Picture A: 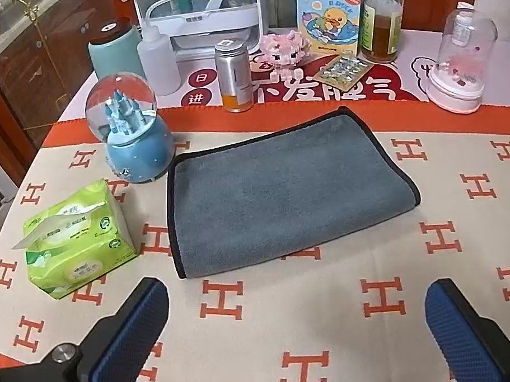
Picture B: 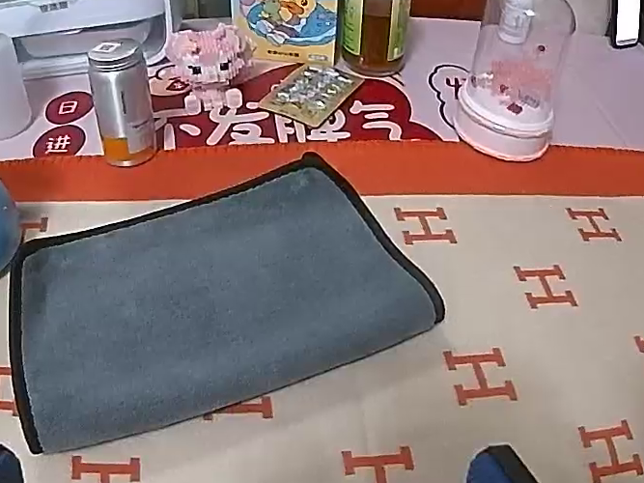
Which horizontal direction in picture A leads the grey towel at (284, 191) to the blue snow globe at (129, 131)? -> left
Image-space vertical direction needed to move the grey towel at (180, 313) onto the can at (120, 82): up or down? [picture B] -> up
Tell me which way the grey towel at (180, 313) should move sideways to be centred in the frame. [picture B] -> right
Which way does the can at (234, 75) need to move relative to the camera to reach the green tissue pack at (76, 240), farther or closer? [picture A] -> closer
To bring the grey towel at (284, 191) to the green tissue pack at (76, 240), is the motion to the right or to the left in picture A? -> left
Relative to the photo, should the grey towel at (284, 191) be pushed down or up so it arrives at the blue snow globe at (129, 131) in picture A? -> up
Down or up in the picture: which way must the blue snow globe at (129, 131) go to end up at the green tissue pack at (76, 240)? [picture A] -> down
